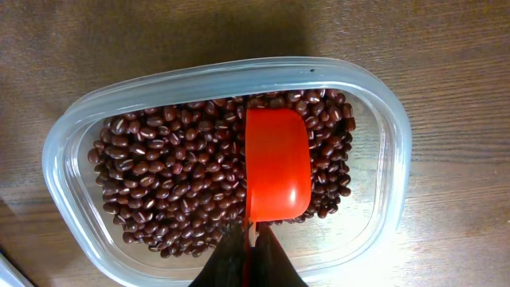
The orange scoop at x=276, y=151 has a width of 2.9 cm.
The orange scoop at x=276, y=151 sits 11.4 cm from the camera.
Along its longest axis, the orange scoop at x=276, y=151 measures 5.0 cm.
